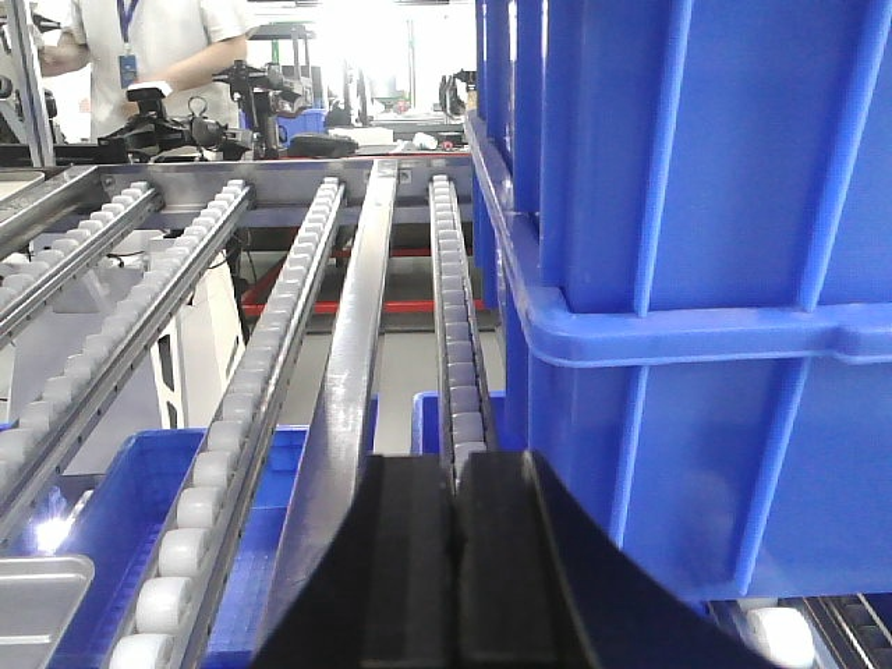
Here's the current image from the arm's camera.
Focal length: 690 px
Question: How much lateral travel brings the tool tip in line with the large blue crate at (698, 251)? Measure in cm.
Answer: 9.5 cm to the right

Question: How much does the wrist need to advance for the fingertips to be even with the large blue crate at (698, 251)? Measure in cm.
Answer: 14.3 cm

